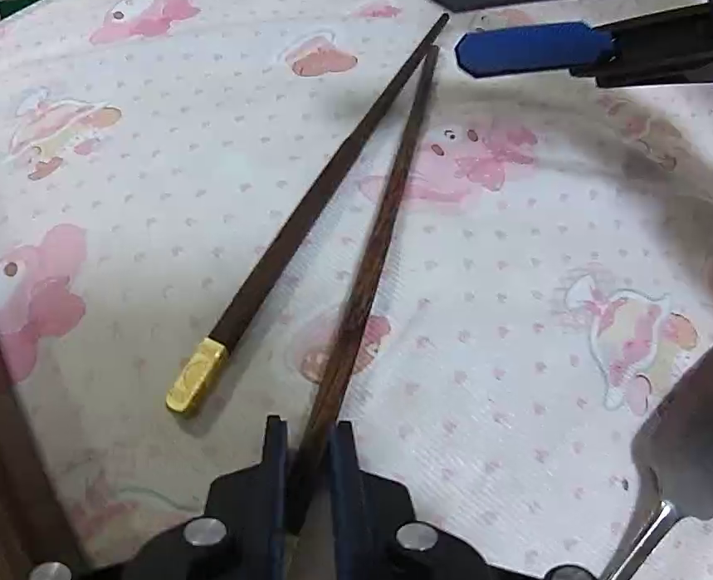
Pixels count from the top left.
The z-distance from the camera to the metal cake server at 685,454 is 13.1 centimetres.
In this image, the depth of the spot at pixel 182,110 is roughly 19.6 centimetres.
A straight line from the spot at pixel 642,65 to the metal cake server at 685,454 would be 13.8 centimetres long.
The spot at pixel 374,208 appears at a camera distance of 17.4 centimetres.
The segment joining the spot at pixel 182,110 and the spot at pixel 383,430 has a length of 15.2 centimetres.
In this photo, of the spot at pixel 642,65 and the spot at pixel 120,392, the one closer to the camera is the spot at pixel 120,392.
